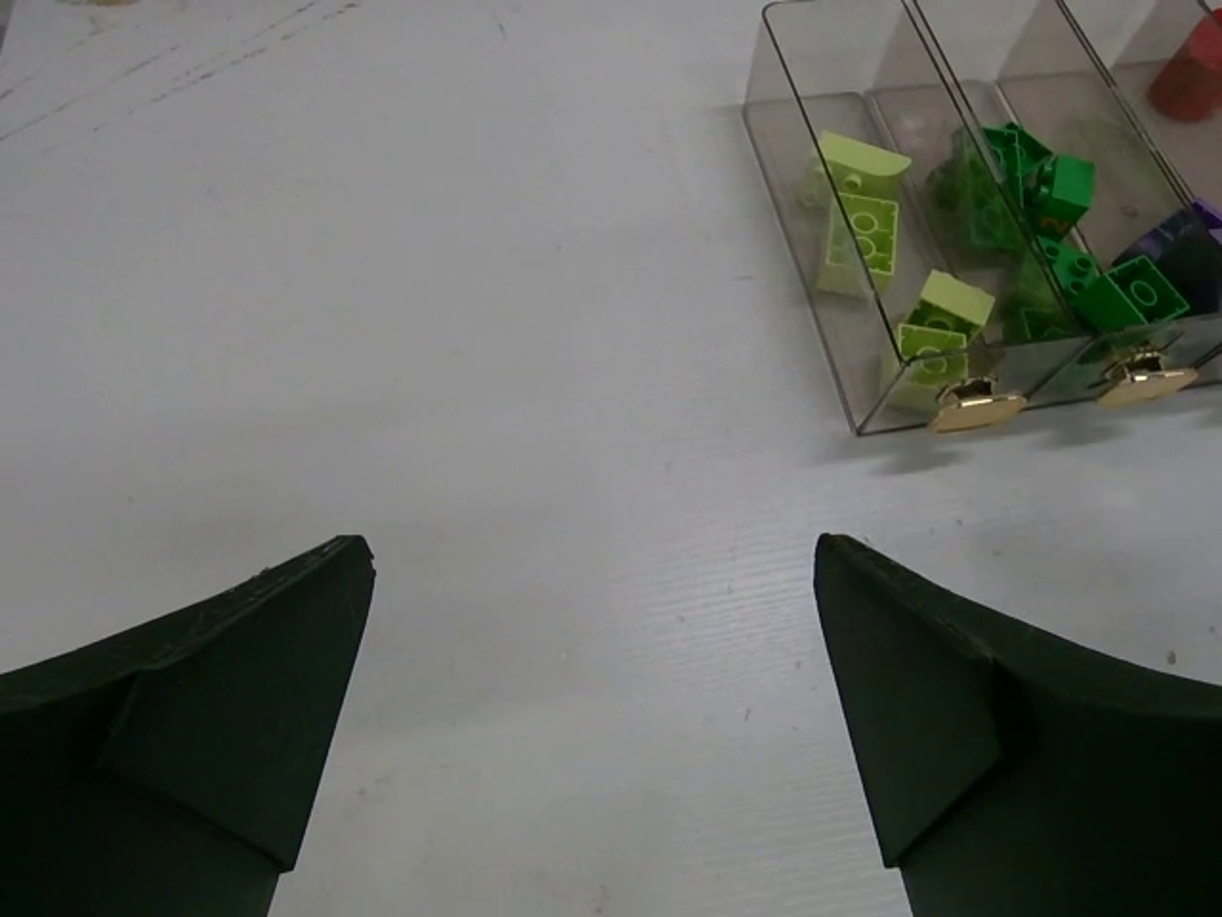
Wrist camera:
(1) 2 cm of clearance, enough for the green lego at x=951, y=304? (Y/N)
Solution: N
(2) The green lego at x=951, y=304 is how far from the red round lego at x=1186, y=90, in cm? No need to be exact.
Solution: Around 25 cm, point to point.
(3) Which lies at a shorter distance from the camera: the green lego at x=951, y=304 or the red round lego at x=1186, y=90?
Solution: The green lego is in front.
